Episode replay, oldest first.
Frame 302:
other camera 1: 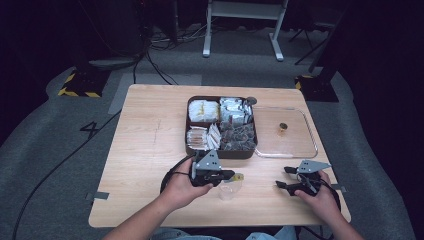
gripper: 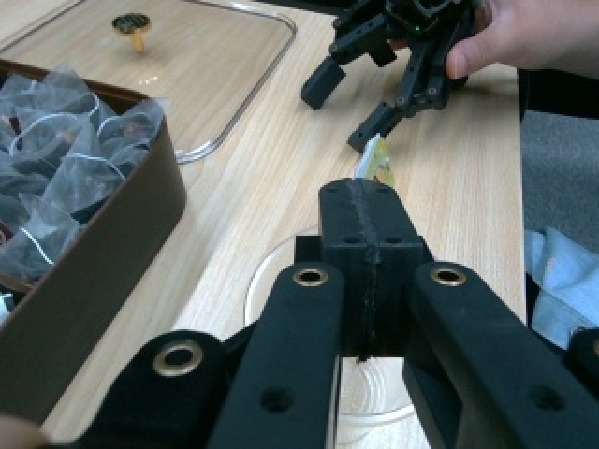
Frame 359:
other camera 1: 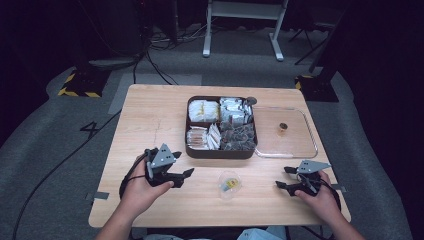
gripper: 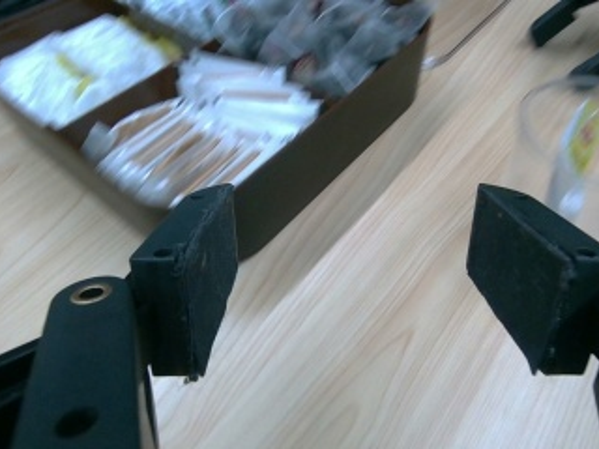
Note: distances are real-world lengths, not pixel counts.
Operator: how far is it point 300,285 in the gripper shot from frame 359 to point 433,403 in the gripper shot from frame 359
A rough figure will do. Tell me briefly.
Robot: Somewhere around 9 cm.
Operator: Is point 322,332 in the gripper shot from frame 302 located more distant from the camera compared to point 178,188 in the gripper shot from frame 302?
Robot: No.
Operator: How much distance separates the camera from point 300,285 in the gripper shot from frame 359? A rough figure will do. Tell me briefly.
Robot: Estimated at 24 cm.
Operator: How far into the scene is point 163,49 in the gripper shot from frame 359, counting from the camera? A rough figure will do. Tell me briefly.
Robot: Maybe 33 cm.
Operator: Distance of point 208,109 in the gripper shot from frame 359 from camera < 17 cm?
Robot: No.
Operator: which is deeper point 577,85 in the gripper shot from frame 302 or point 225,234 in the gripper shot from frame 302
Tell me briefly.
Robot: Looks like point 577,85 in the gripper shot from frame 302.
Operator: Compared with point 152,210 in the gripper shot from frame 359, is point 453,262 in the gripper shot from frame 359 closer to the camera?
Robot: No.
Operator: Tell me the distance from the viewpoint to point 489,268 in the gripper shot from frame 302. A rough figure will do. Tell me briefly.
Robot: 25 cm, roughly.
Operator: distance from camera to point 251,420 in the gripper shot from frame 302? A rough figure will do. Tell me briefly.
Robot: Somewhere near 5 cm.
